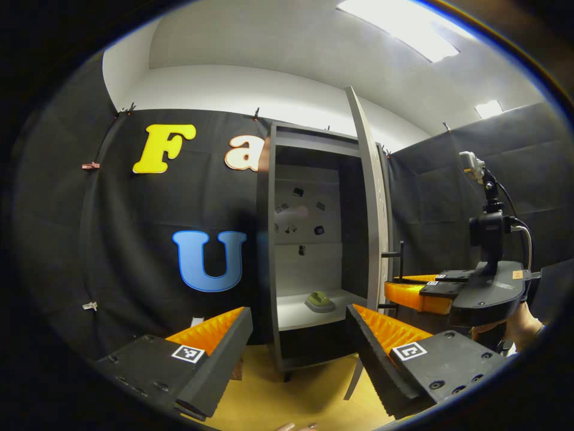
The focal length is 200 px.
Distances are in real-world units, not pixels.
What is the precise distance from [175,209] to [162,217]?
7.6 centimetres

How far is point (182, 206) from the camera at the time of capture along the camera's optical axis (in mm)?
797

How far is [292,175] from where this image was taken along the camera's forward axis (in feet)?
2.721

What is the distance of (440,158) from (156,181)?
5.793ft

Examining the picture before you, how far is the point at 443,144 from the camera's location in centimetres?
96.2

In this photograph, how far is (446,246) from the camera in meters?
0.937

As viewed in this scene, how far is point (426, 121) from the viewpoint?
1847mm

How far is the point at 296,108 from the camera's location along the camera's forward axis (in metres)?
1.235

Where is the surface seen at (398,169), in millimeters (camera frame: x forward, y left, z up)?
(1356, -922, 438)

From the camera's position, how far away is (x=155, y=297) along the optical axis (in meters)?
0.648

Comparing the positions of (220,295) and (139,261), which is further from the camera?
(220,295)

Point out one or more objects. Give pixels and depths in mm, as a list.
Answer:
- dark cabinet (271, 251): 450 mm

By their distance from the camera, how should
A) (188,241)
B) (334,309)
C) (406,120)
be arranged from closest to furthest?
(334,309) < (188,241) < (406,120)

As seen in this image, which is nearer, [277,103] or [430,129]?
[277,103]

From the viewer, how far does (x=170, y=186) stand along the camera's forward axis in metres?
0.777

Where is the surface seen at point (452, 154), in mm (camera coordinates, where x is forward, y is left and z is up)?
(905, -1169, 505)

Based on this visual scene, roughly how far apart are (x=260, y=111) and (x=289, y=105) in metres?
0.267

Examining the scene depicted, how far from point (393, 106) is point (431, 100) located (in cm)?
55.6
